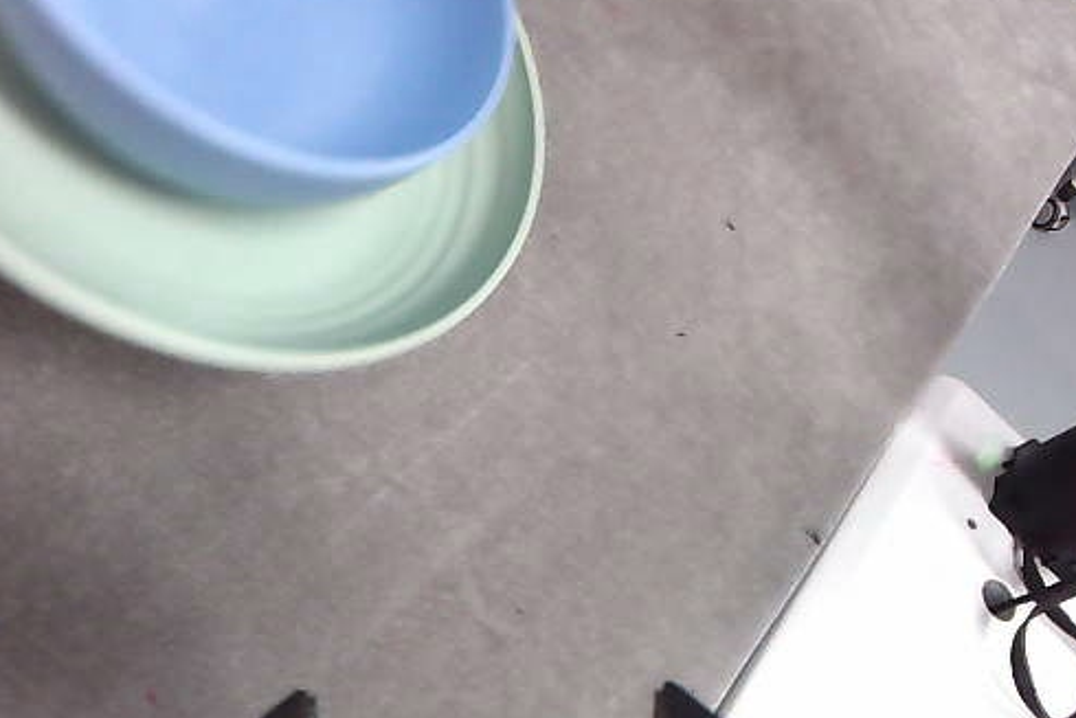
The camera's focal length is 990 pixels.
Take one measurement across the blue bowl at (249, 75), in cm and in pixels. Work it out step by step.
True size: about 14.0 cm
Opposite edges: (36, 76), (506, 76)
Apparent size = 506 - 36 = 470 px
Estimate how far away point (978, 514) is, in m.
0.487
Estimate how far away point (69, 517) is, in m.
0.300
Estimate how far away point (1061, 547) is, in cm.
46.8
